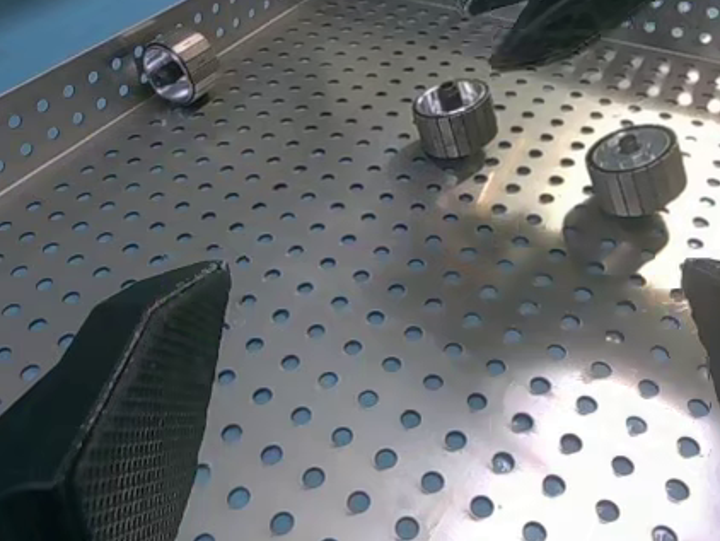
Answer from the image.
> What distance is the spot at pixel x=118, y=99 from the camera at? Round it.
Approx. 34 cm.
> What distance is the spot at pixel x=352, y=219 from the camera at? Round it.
Approx. 27 cm.
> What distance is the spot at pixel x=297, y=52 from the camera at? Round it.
Approx. 38 cm.
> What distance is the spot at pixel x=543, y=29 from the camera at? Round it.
Approx. 22 cm.
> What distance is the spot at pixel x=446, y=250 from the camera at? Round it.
Approx. 26 cm.
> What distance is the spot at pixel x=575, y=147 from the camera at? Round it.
Approx. 30 cm.
